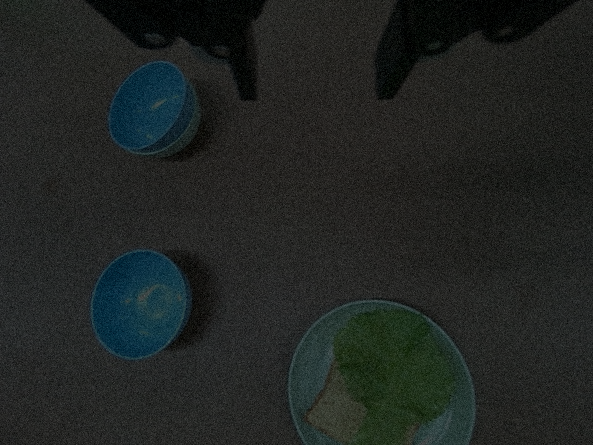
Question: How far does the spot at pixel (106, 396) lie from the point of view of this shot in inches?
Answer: ~19.1 inches

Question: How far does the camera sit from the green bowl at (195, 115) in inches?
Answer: ~19.9 inches

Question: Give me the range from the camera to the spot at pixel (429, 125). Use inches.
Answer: ~18.3 inches

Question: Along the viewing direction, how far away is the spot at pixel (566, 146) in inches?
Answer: ~16.7 inches

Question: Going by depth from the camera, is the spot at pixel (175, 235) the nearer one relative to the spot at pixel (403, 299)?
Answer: nope

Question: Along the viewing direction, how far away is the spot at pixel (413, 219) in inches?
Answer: ~17.5 inches

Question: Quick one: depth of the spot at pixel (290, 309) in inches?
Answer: ~17.9 inches

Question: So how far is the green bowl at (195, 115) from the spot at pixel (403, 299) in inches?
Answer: ~14.6 inches

